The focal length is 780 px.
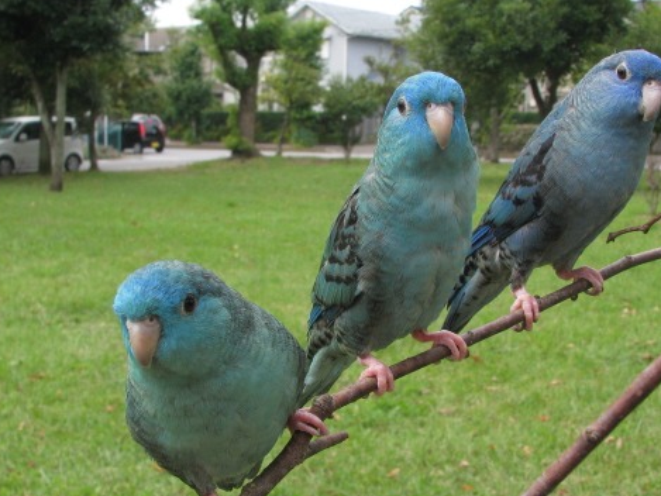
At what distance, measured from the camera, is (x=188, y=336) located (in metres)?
1.20

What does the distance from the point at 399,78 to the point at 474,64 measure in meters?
8.81

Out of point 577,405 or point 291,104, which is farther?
point 291,104

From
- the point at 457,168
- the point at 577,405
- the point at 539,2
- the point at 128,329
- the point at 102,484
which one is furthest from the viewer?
the point at 539,2

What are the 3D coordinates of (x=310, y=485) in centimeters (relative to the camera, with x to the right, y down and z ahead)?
(-10, 122, 409)

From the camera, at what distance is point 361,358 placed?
176 cm

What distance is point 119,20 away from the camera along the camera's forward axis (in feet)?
46.8

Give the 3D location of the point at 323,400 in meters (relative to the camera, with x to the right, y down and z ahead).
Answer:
(-0.01, 0.26, 1.34)

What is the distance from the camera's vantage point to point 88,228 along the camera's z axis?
10.7m

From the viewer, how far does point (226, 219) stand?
38.4 feet

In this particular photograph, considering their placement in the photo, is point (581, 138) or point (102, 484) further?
point (102, 484)

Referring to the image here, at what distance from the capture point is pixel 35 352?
5745mm

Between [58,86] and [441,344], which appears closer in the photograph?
[441,344]

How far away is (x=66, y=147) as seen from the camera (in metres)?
21.9

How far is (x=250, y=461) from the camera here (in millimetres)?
1404

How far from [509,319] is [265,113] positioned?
3849cm

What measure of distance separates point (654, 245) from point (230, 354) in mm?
8491

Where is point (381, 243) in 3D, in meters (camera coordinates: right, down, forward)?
(0.10, -0.01, 1.57)

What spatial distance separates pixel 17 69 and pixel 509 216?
17865 millimetres

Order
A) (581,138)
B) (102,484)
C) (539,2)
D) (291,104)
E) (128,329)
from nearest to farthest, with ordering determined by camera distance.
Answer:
(128,329), (581,138), (102,484), (539,2), (291,104)

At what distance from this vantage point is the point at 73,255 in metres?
8.89

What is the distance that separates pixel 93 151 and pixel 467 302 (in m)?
21.1

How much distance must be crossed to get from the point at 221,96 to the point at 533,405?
152 feet
